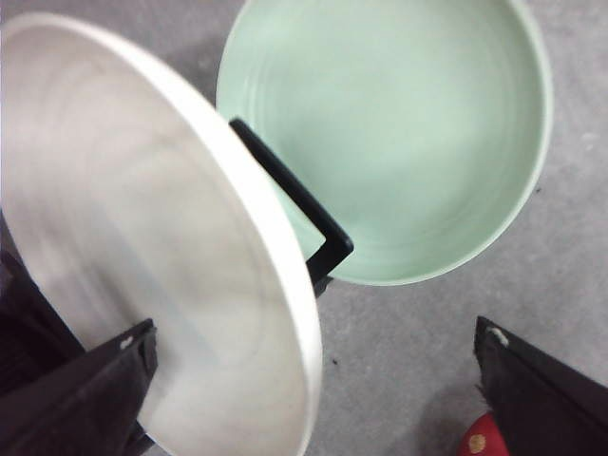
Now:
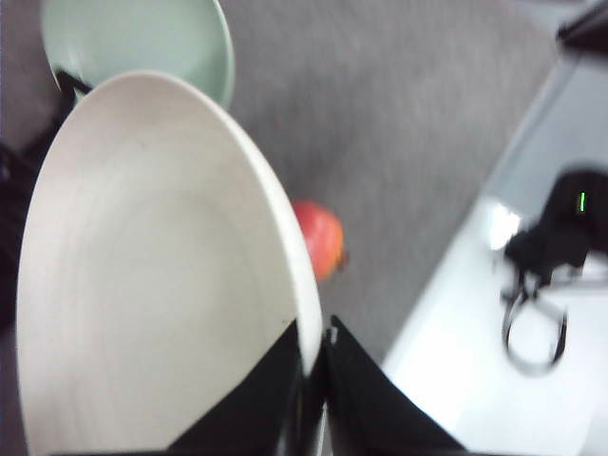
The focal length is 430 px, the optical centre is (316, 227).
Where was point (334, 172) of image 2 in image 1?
[550, 335]
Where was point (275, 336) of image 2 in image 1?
moved
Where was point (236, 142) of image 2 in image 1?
moved
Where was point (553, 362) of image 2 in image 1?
out of view
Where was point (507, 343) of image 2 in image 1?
out of view
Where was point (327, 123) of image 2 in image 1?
[545, 255]
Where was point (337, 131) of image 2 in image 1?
[558, 271]
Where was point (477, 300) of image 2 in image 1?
out of view
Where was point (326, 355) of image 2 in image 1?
on the gripper
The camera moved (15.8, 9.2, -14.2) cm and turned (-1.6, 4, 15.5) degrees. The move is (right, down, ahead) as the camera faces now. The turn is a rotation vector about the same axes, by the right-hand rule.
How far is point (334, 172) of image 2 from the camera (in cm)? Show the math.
Match in image 1: (550, 335)
Lens distortion: small
Without the rotation = (550, 335) rotated by (1.6, -4, -15.5) degrees = (529, 259)
Shift in x = 529 - 334 = 195 px
Pixels from centre = 529 - 316 = 213 px
Depth = (focal length · move right - pixels from centre · move ahead) / shift = (430 · 15.8 - 213 · (-14.2)) / 195 = (6794 - (-3024.6)) / 195 = 9818.6 / 195 = 50.4 cm
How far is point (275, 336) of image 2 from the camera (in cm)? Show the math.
Match in image 1: it moved, so can't triangulate
Estimated depth ≈ 14.0 cm
